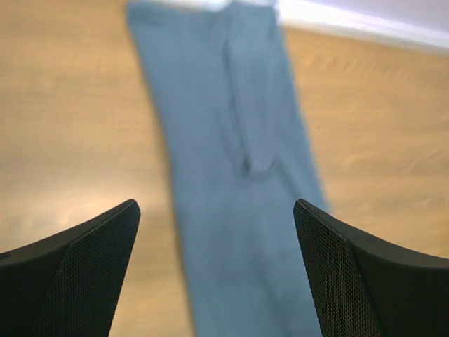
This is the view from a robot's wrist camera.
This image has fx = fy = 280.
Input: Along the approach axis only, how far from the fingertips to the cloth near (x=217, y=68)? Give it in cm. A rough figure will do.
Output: about 28 centimetres
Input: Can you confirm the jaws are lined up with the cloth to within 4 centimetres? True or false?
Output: false
